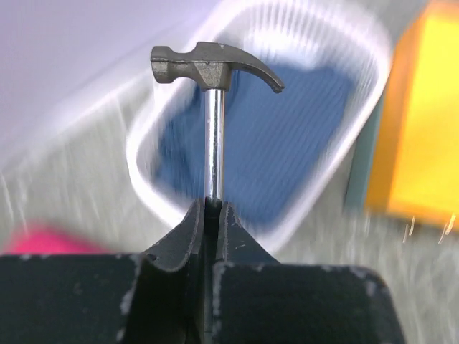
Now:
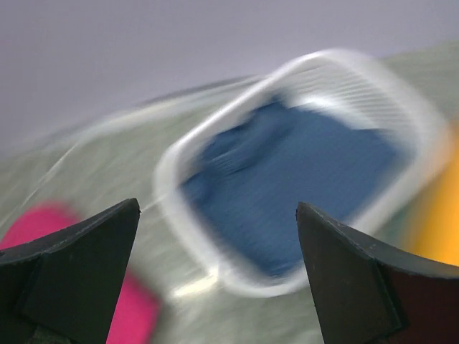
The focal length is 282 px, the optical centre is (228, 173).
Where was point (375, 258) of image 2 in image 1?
on the gripper
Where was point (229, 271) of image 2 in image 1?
hidden
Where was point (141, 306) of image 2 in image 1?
hidden
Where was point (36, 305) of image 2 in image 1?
on the gripper
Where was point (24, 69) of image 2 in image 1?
out of view
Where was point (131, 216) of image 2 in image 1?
on the gripper
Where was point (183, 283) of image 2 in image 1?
hidden
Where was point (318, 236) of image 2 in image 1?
on the gripper
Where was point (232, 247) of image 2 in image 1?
hidden
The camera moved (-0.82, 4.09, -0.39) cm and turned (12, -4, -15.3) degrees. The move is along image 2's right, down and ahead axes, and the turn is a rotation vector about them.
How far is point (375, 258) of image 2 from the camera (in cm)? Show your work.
In image 1: it moves with the camera, so can't triangulate
Depth ≈ 7.7 cm
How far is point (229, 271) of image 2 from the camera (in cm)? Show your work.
In image 1: hidden, so can't triangulate
Depth ≈ 34.1 cm
